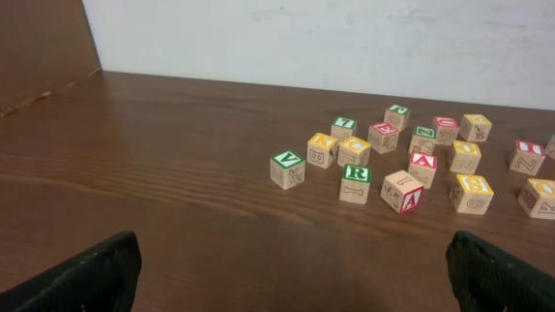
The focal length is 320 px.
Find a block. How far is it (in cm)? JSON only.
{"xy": [543, 199], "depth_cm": 31.9}
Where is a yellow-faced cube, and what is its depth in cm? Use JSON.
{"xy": [322, 152], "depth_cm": 39.0}
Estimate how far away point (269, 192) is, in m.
0.360
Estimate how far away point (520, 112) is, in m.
0.547
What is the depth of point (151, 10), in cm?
60.4
